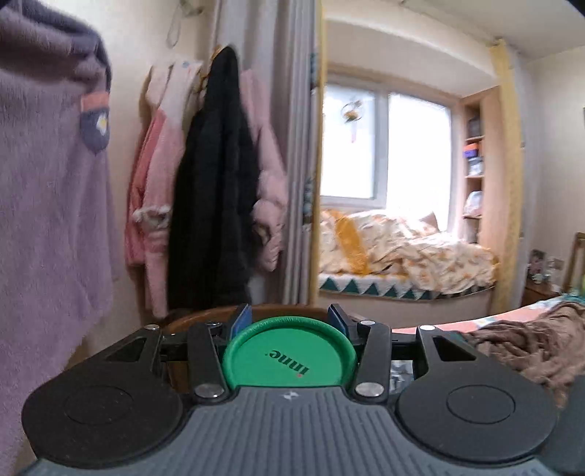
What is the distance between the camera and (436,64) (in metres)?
1.585

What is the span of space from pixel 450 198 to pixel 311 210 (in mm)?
1812

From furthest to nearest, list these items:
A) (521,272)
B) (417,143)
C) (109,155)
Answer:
(417,143), (521,272), (109,155)

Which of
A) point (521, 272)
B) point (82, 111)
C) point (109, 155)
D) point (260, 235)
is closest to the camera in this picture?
point (82, 111)

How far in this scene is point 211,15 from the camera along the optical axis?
43.27 inches

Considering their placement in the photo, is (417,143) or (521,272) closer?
(521,272)

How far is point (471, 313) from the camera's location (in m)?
1.731

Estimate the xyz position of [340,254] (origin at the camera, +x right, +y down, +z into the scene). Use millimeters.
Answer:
(322, 62, 1732)

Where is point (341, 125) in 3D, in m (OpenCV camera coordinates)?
(0.428, -0.987, 2.099)

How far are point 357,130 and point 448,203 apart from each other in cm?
115.9

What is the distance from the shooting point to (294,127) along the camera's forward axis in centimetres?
124.3

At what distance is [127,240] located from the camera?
95.4 cm

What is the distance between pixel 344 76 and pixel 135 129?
183.6 centimetres

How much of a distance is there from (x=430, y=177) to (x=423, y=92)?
0.834 meters

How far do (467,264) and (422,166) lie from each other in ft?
3.431

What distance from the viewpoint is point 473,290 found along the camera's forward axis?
5.508ft

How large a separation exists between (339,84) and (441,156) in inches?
46.89

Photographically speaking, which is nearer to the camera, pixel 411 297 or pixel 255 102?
pixel 255 102

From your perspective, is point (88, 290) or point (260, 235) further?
point (260, 235)

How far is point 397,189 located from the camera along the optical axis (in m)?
2.277

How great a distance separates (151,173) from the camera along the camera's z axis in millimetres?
920

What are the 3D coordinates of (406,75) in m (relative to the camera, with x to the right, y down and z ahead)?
(1.027, -1.493, 1.929)

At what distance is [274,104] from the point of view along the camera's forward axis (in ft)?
4.208
